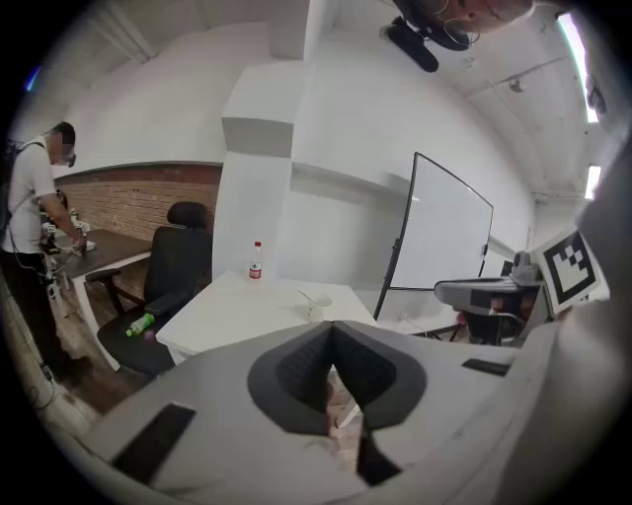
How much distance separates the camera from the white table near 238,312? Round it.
about 21 in
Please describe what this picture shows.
The picture shows a wide-angle view of a white-walled room with a table holding a bottle and a cup, a black office chair, a whiteboard, and a person standing at another table on the left.
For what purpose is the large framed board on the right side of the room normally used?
It is normally used for writing or drawing with erasable markers.
